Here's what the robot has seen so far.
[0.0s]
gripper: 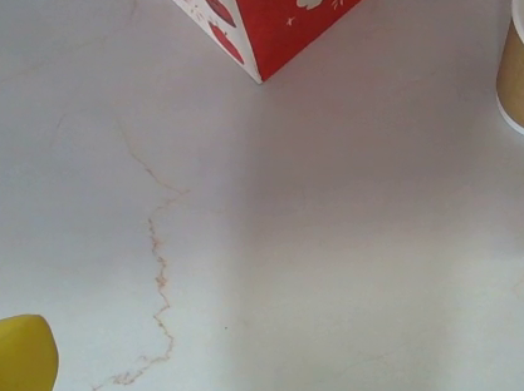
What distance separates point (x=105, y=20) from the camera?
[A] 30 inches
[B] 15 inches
[B] 15 inches
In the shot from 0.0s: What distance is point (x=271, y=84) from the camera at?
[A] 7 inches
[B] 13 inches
[B] 13 inches
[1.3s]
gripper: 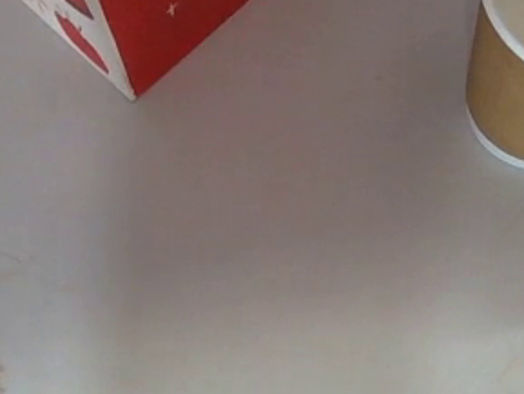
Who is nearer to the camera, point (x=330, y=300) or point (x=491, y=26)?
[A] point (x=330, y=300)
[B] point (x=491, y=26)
[B] point (x=491, y=26)
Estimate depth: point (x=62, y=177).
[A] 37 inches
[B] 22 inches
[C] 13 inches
[C] 13 inches
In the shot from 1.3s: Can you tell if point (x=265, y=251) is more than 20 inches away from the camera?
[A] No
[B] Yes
[A] No
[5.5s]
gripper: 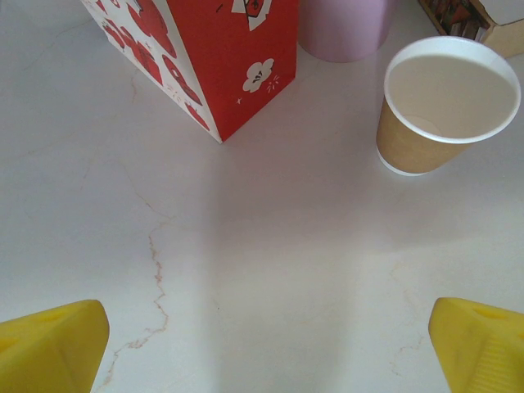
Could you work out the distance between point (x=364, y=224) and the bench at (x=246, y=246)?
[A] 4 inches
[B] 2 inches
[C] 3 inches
[A] 4 inches
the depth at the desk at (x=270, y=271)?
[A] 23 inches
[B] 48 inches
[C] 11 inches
[C] 11 inches
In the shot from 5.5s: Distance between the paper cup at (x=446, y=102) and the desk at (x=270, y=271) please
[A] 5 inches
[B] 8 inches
[B] 8 inches
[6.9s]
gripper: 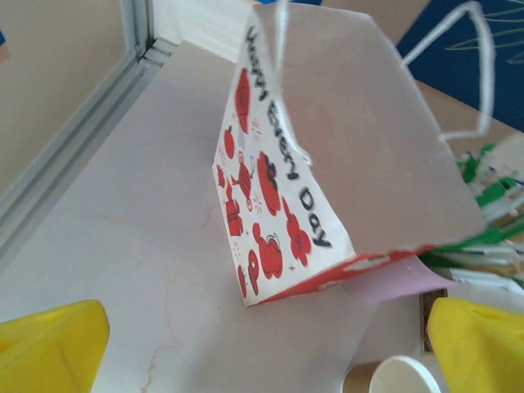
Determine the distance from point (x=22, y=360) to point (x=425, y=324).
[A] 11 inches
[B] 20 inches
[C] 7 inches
[B] 20 inches
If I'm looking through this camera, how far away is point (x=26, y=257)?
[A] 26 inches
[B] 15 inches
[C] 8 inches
[B] 15 inches
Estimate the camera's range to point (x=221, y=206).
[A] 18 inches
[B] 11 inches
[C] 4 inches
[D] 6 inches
[A] 18 inches
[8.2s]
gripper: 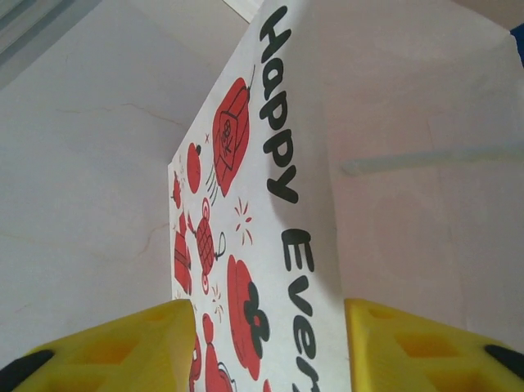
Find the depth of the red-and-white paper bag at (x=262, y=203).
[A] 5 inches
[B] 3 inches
[A] 5 inches
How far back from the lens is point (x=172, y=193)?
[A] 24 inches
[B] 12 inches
[B] 12 inches
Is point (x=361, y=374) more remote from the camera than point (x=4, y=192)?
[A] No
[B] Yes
[A] No
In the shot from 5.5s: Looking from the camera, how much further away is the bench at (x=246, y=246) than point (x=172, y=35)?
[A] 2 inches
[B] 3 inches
[B] 3 inches
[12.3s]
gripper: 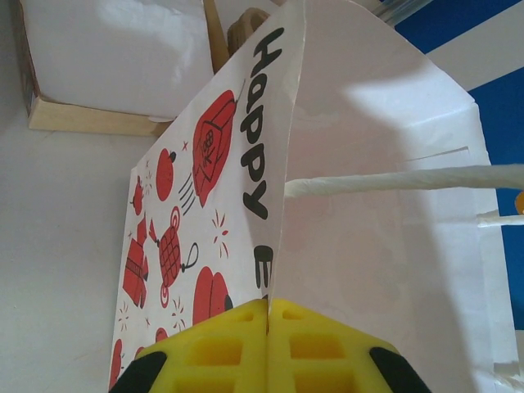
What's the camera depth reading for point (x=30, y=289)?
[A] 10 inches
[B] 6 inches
[A] 10 inches
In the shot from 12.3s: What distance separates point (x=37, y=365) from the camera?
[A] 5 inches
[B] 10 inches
[B] 10 inches
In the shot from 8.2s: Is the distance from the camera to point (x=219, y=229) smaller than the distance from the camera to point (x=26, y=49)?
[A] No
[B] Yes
[B] Yes
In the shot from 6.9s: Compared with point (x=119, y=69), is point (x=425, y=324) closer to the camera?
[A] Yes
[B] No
[A] Yes
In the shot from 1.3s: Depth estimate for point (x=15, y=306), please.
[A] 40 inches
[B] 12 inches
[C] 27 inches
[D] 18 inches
[B] 12 inches
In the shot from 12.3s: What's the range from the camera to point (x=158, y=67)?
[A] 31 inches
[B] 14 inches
[B] 14 inches
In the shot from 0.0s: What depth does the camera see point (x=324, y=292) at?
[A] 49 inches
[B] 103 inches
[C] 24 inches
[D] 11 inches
[D] 11 inches
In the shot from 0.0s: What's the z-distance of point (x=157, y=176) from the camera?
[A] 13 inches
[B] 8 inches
[A] 13 inches
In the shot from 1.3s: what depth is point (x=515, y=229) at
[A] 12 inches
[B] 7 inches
[A] 12 inches
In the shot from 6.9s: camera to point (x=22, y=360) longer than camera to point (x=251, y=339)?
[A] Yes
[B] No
[B] No
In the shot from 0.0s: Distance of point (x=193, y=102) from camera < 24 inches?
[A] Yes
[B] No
[A] Yes
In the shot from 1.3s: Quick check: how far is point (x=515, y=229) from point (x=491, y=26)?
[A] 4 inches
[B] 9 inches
[A] 4 inches
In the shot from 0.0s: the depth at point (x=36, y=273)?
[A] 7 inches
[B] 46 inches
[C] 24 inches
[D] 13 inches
[D] 13 inches
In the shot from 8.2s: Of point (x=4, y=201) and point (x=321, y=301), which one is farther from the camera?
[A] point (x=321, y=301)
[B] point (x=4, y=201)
[B] point (x=4, y=201)
